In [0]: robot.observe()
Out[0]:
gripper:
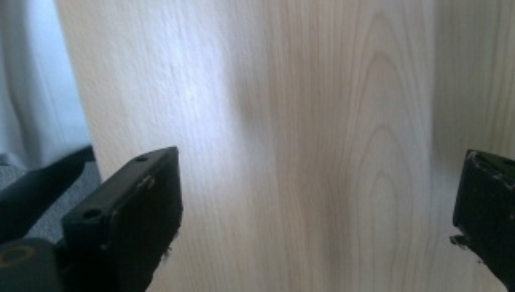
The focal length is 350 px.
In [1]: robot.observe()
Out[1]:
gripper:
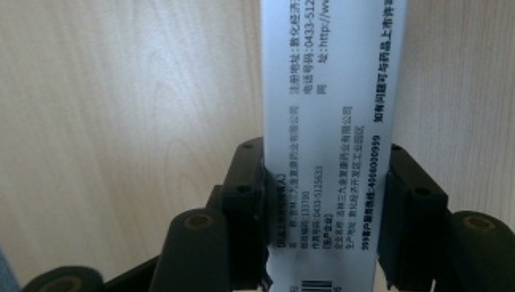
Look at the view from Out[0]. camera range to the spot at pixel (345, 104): 14.4 cm
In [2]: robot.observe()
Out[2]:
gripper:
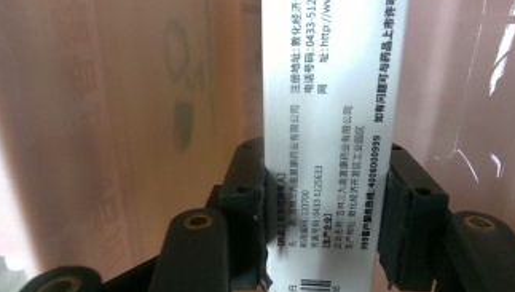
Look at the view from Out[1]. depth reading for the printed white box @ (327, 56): 7.3 cm
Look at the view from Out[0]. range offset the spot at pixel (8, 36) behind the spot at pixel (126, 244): 10.9 cm
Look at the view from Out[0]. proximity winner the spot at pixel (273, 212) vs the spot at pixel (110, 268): the spot at pixel (110, 268)
